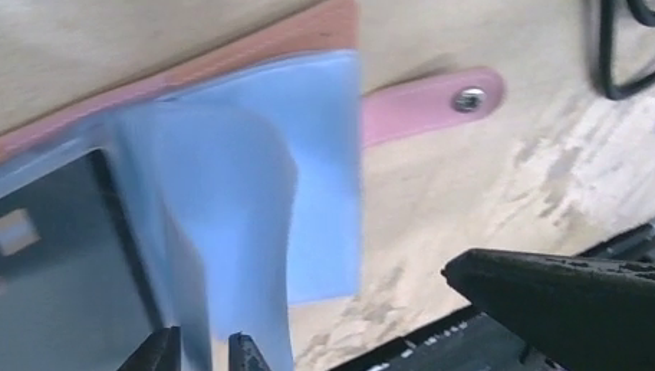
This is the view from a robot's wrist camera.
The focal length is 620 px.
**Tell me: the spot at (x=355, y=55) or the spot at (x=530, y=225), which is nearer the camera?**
The spot at (x=355, y=55).

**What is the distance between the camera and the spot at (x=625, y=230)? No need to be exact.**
482 millimetres.

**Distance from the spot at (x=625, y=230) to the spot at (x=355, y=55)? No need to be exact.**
371 millimetres.

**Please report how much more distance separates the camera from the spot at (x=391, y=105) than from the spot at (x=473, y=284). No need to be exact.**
56 millimetres.

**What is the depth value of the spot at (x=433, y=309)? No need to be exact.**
342 millimetres.

